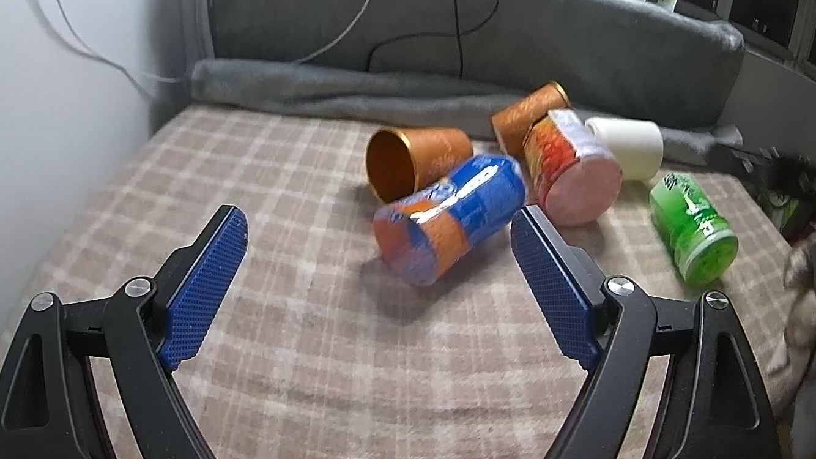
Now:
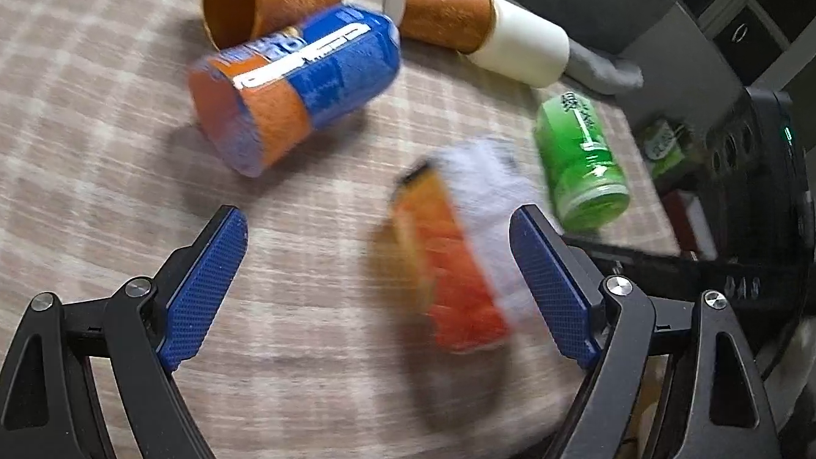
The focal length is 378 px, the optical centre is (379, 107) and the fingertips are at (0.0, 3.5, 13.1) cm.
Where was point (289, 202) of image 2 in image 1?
[458, 302]
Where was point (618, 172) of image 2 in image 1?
[724, 221]
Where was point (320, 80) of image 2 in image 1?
[470, 208]
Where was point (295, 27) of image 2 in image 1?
[445, 177]
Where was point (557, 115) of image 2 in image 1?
[663, 196]
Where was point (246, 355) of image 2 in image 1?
[430, 408]
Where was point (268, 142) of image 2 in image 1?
[438, 260]
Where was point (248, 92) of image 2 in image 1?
[422, 221]
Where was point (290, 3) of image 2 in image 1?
[436, 162]
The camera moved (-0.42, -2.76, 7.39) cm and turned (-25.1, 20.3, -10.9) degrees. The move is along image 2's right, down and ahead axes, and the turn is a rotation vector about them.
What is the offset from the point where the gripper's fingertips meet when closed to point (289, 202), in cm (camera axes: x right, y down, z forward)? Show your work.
Same point in image 1: (458, 302)
Lens distortion: too large to triangulate
Depth ≈ 18.8 cm
Right of the camera ≈ -4.7 cm
Down from the camera ≈ 4.9 cm
Offset = (right, down, depth) − fingertips = (-4.7, 4.9, 18.8) − (0.0, 3.5, 13.1) = (-4.7, 1.4, 5.7) cm
Would the fingertips close on that exact spot? no
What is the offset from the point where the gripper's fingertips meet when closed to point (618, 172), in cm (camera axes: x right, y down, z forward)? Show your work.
Same point in image 1: (724, 221)
Lens distortion: too large to triangulate
Depth ≈ 24.8 cm
Right of the camera ≈ 18.6 cm
Down from the camera ≈ 5.0 cm
Offset = (right, down, depth) − fingertips = (18.6, 5.0, 24.8) − (0.0, 3.5, 13.1) = (18.6, 1.5, 11.7) cm
Would the fingertips close on that exact spot? no
